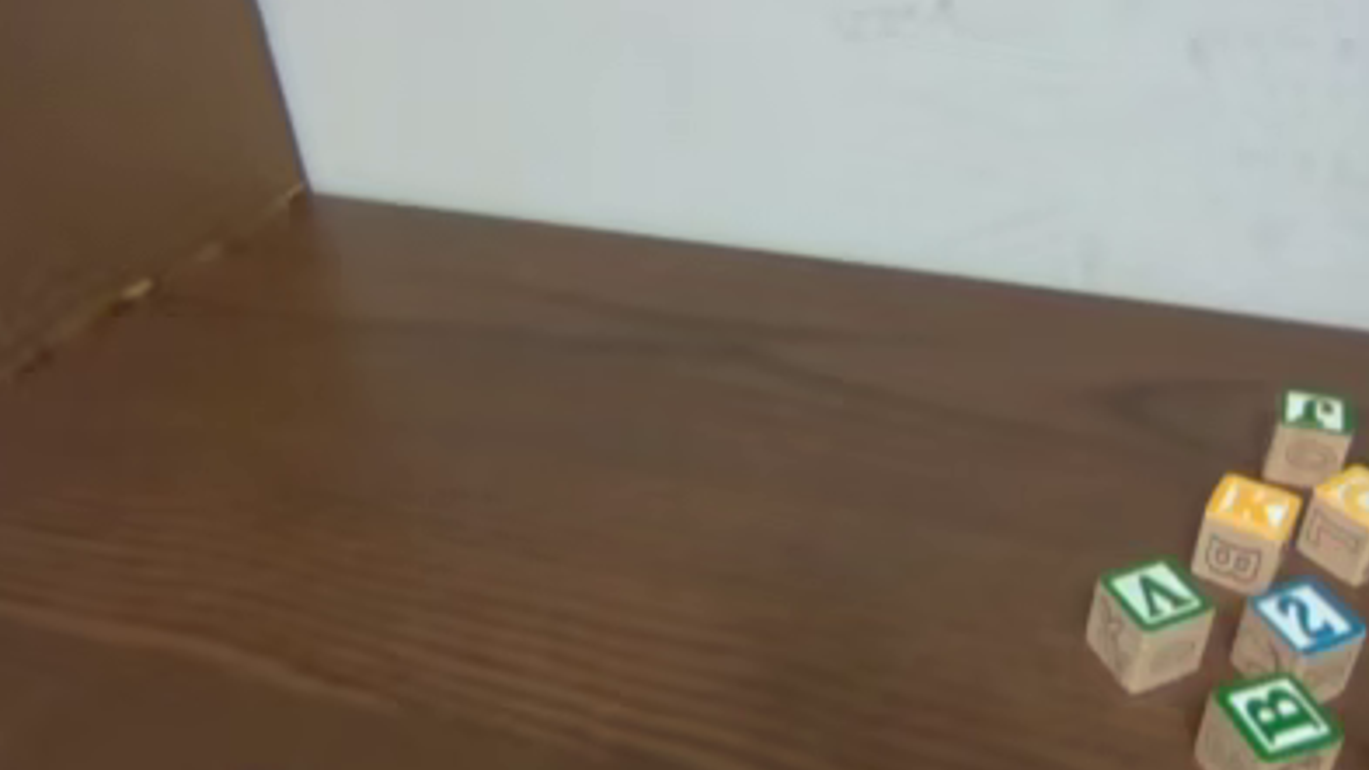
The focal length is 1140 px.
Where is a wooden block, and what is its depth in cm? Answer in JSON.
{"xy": [1304, 632], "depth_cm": 37.4}
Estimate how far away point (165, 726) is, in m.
0.376
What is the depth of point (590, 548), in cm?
45.0
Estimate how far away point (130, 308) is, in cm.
59.6
